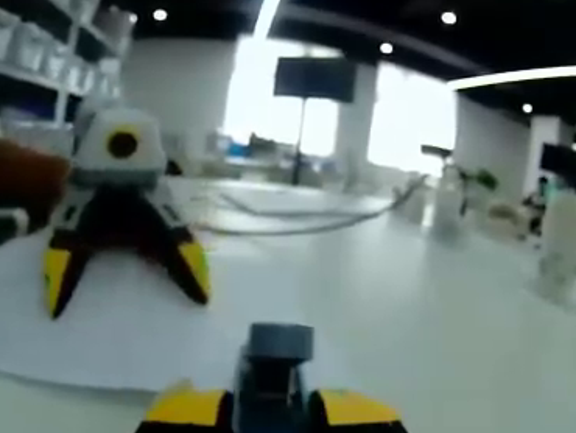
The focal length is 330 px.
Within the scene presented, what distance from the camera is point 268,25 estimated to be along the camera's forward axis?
413.0 centimetres

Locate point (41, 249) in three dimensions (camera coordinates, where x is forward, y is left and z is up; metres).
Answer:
(0.261, 0.243, -0.029)

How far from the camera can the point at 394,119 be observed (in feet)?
15.547

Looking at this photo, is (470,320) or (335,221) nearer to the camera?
(470,320)

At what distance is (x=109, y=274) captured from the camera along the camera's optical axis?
237 mm

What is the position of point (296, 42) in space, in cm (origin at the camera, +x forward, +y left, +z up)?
(439.3, -15.9, 254.8)

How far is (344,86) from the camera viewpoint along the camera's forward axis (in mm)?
2189

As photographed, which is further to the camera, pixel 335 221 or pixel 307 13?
pixel 307 13

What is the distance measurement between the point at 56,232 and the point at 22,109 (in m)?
2.247

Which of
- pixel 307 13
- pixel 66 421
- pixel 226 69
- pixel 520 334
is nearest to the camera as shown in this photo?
pixel 66 421

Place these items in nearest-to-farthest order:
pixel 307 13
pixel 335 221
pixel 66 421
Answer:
pixel 66 421 → pixel 335 221 → pixel 307 13

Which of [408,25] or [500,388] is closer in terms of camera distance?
[500,388]

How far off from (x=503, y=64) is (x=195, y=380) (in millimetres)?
5620

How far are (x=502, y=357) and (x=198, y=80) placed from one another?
4.768m

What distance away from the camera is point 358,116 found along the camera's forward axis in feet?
15.303

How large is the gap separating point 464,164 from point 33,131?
5.675 meters

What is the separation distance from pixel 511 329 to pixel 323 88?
7.345ft

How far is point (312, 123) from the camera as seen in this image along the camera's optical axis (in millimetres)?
4579

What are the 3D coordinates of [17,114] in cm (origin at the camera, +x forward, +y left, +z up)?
(156.9, 174.8, 72.3)

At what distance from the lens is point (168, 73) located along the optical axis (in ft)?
13.739

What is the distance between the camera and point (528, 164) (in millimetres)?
5130

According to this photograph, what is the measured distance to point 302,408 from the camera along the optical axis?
0.319 ft

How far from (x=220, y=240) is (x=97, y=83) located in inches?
126.04
